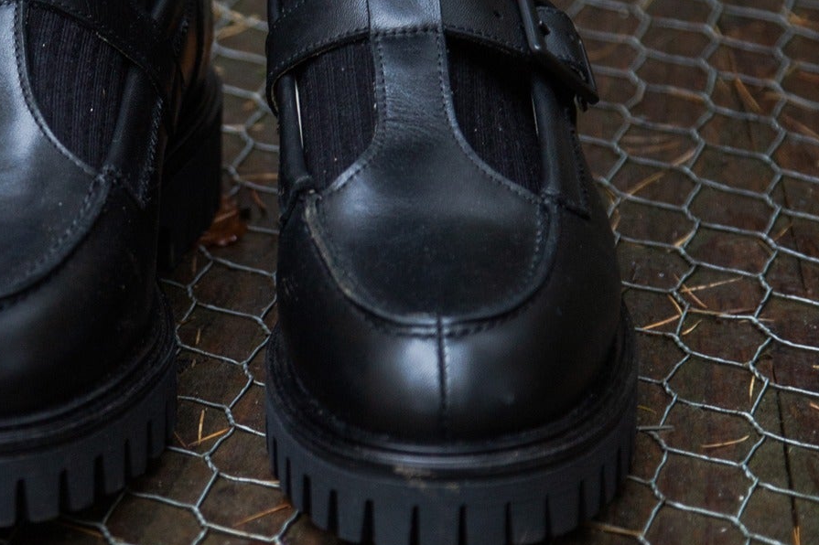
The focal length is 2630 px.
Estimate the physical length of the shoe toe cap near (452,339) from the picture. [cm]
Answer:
9.1cm.
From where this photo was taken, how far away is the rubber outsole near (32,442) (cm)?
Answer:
72.0cm.
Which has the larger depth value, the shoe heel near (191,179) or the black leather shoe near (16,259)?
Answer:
The shoe heel.
